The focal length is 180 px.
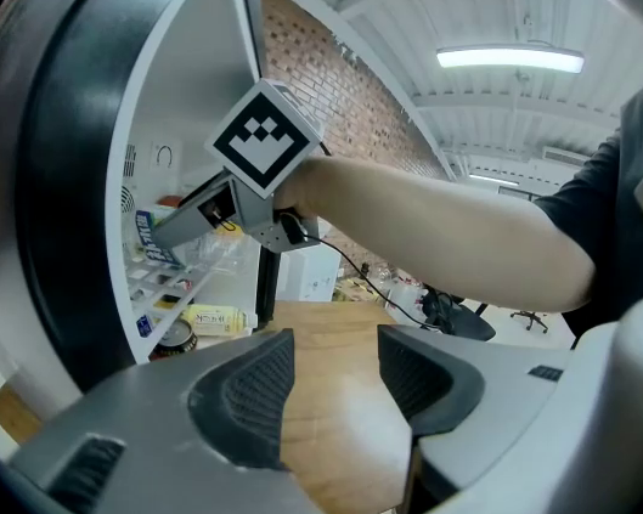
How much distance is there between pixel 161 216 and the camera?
0.279 m

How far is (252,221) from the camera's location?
0.169 metres

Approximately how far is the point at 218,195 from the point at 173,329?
19.9cm

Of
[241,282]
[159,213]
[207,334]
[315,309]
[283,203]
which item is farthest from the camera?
[315,309]

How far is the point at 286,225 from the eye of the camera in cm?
18.9

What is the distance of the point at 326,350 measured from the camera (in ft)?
1.577

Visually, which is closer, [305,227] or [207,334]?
[305,227]

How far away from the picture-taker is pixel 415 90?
5.651ft

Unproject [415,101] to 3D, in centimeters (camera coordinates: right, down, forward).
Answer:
(132.7, -219.2, 187.4)

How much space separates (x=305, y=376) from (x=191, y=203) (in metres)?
0.409

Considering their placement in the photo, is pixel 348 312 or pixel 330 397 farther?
pixel 348 312

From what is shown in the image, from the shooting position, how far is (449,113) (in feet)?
6.228

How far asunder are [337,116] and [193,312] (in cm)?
156.0

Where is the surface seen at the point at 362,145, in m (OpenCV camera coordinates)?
(0.387, -1.053, 1.512)

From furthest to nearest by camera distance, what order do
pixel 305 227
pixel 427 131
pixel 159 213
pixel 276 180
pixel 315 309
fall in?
pixel 427 131
pixel 315 309
pixel 159 213
pixel 305 227
pixel 276 180

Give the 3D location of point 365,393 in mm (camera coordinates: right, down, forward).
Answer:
(95, 313, 368)

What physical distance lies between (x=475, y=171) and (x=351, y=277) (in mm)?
4017

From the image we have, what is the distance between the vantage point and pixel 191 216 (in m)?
0.152

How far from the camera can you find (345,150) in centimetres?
139.9

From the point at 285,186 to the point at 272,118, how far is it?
2.56 inches

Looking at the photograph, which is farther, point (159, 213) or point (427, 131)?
point (427, 131)

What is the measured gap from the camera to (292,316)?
1.918ft

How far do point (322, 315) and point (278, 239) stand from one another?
1.586 feet
